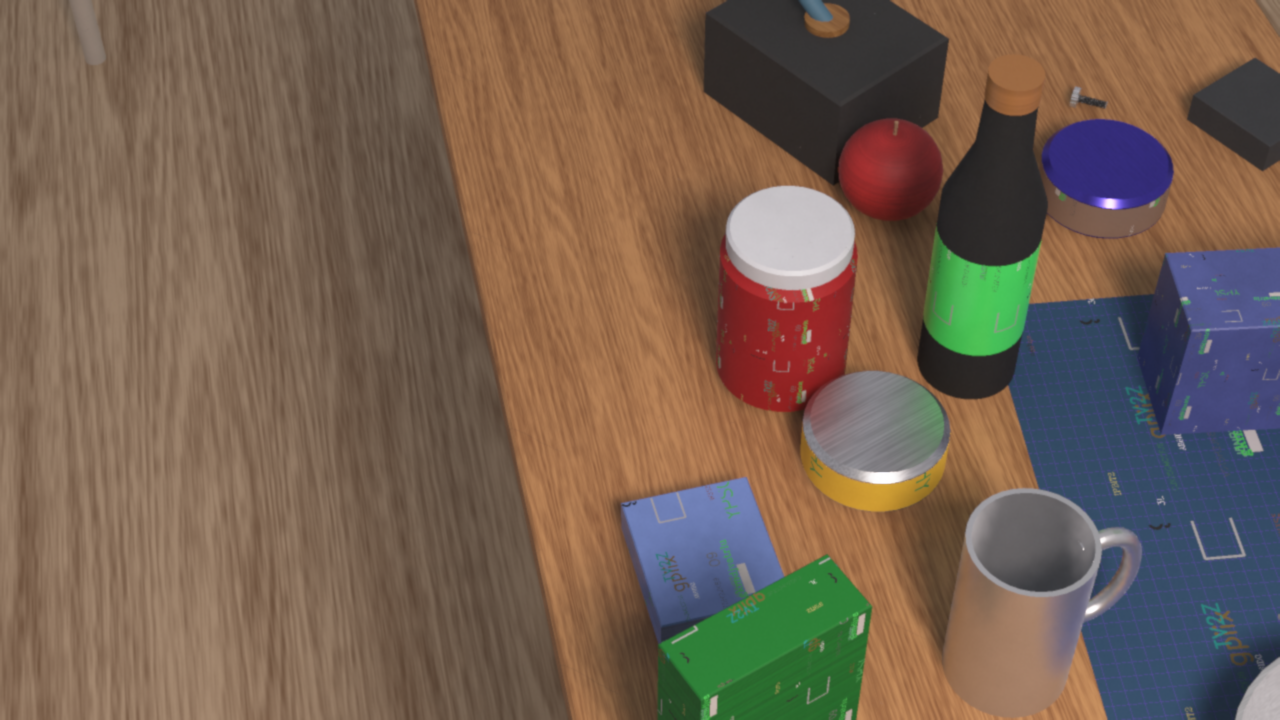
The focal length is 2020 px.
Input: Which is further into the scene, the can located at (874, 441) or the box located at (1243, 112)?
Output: the box
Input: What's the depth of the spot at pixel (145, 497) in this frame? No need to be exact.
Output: 2.2m
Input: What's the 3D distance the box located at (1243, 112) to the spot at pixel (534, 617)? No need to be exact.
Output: 1.0m
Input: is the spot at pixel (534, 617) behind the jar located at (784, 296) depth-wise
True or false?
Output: true
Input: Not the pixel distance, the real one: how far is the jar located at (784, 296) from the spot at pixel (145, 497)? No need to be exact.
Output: 1.3m
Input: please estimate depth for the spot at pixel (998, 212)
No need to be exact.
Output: 1.1m
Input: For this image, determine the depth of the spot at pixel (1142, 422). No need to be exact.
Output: 1.2m
